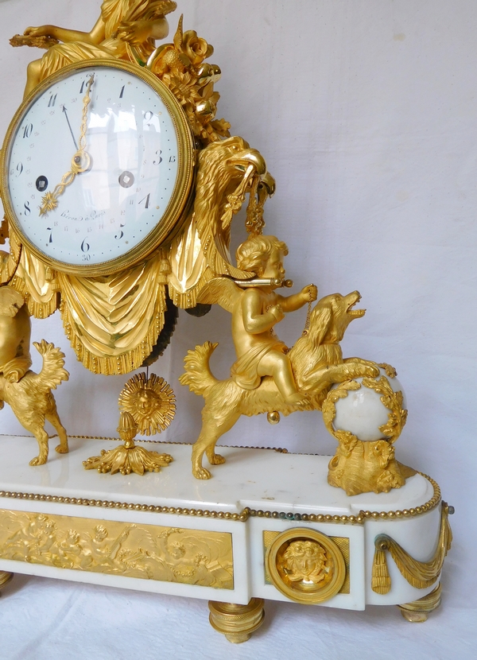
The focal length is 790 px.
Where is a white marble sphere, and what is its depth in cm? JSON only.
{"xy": [364, 410], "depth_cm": 44.8}
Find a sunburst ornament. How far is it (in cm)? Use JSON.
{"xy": [149, 402], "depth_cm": 51.4}
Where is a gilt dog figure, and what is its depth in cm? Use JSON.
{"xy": [267, 396], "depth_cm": 47.7}
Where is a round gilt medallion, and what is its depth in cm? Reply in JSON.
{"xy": [305, 565], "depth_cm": 43.7}
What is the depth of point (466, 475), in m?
0.561
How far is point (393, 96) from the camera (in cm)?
56.2
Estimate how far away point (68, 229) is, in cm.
50.2
